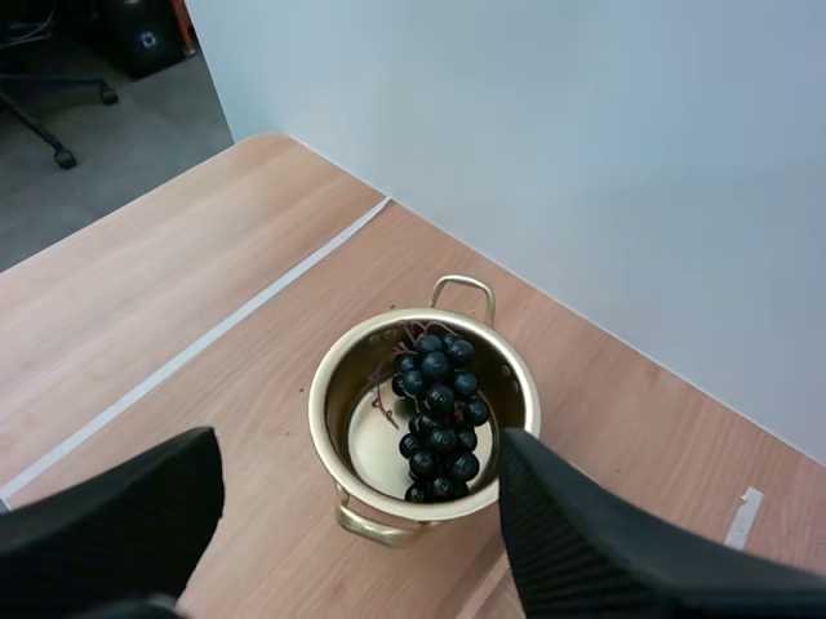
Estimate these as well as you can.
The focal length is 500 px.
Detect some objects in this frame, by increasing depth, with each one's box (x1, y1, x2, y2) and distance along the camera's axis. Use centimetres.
1. black office chair: [498, 429, 826, 618], 7.2 cm
2. black office chair: [0, 428, 225, 619], 8.0 cm
3. black grape bunch: [370, 321, 489, 503], 37.3 cm
4. gold metal pot: [308, 275, 541, 548], 40.8 cm

